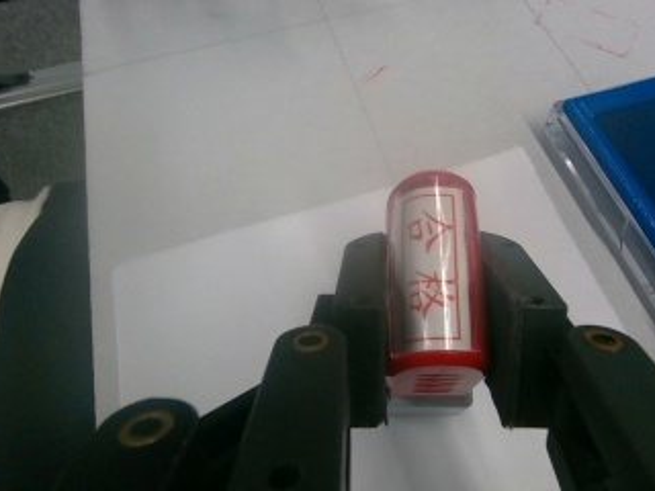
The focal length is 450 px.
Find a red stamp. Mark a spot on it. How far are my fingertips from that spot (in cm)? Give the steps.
Where the fingertips would meet: pixel (425, 270), depth ≈ 11.2 cm
Red stamp: pixel (434, 281), depth ≈ 8.6 cm
Ahead = object depth - fingertip depth = 8.6 - 11.2 = -2.6 cm
Right of the fingertips ≈ 0.0 cm
Down from the fingertips ≈ 0.0 cm
Straight-line distance = √(ahead² + right² + down²) = √((-2.6)² + 0.0² + 0.0²) = 2.6 cm
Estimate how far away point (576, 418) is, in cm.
6.7
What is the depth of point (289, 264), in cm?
14.6
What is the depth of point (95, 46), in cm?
19.3
